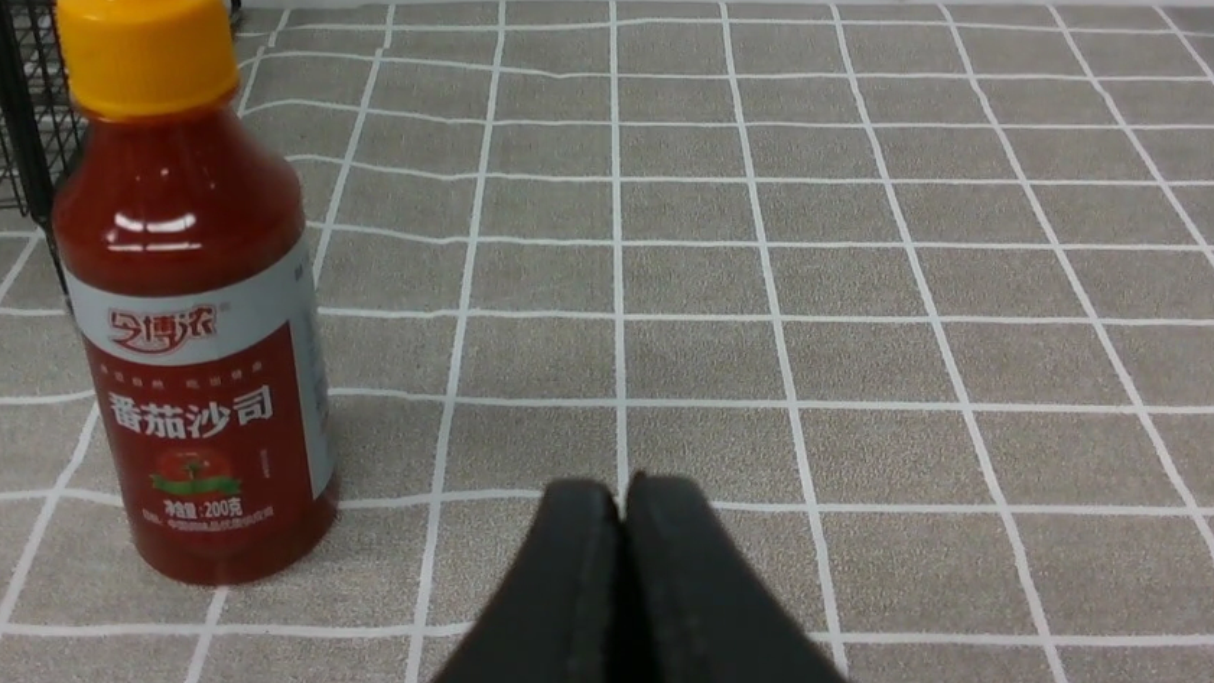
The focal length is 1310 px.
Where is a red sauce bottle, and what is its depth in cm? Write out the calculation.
Pixel: (176, 217)
Opposite edges: (55, 232), (296, 177)
Apparent size = √((296 − 55)² + (232 − 177)²) = 247 px
True size ≈ 5.1 cm
Distance = focal length × true size ÷ apparent size = 1310 × 5.1 ÷ 247 = 27.0 cm
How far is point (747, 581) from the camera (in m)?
0.09
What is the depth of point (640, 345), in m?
0.40
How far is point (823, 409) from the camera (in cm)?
37.8
